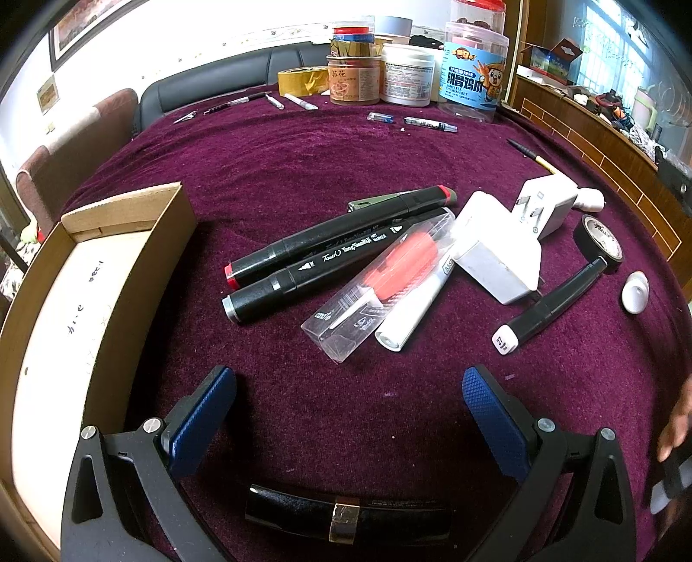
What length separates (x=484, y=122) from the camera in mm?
305

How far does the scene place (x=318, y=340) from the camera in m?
0.096

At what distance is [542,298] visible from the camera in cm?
11.6

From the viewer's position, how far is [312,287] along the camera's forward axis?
0.418ft

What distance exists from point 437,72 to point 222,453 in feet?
1.615

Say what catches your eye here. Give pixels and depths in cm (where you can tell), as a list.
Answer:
- open cardboard box (86, 276)
- white marker (410, 311): 11.6 cm
- clear pen case (380, 285)
- gold band (346, 515)
- maroon cloth (302, 156): 22.1 cm
- yellow tape roll (302, 81): 35.2 cm

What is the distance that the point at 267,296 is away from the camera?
0.120m

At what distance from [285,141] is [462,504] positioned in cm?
32.4

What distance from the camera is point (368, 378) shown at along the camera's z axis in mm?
110

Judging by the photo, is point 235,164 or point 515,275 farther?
point 235,164

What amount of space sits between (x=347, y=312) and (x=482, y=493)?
10.1cm

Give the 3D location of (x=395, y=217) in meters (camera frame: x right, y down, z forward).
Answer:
(0.028, -0.043, 0.146)

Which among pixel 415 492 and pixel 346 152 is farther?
pixel 346 152

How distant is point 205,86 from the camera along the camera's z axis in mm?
891

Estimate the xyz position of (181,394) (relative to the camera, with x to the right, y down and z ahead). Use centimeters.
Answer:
(-8.0, 4.9, 10.2)

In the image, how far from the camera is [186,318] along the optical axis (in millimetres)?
126

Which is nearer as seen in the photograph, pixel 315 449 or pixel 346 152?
pixel 315 449

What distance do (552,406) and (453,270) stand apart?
0.313 ft
